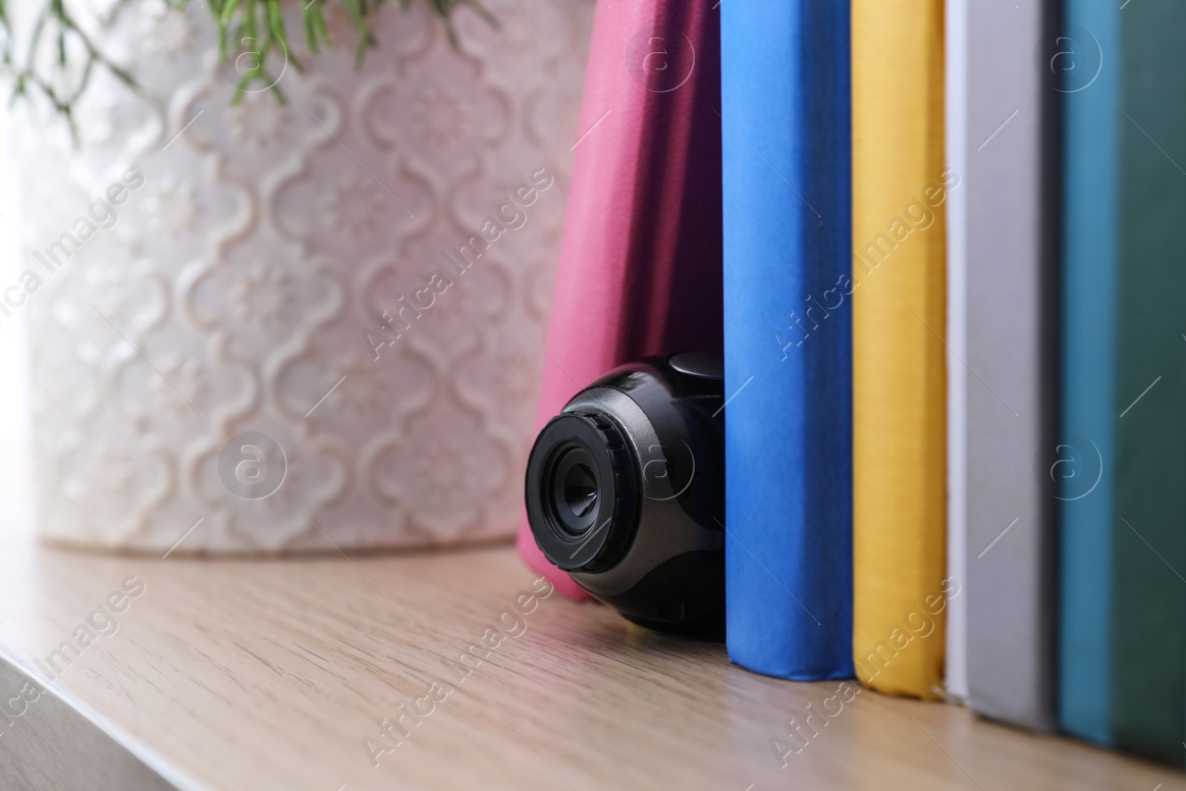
Which of the black camera and the white ceramic planter is the camera farther from?
The white ceramic planter, it's more distant.
Tell me the distance from the viewpoint to pixel (639, 42).
Roughly 334 millimeters from the viewpoint.
Is pixel (762, 602) more in the foreground than pixel (486, 259)?
yes
